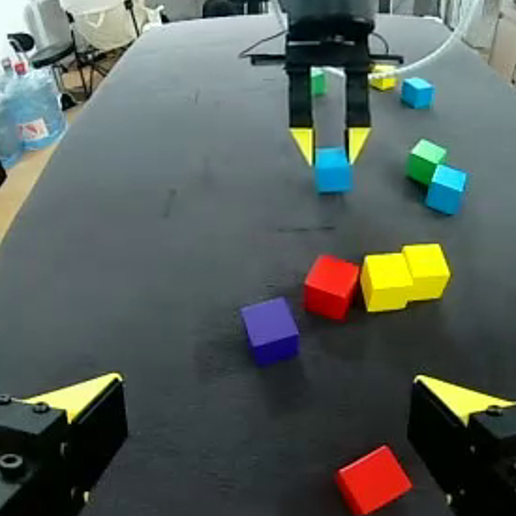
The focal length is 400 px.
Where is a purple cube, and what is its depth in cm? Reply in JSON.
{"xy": [271, 323], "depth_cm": 24.8}
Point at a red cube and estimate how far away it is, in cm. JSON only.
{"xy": [333, 280], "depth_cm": 26.8}
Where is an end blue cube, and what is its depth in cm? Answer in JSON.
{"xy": [417, 89], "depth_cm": 45.8}
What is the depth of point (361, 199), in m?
0.36
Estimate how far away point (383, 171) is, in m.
0.39
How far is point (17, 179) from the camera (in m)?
1.72
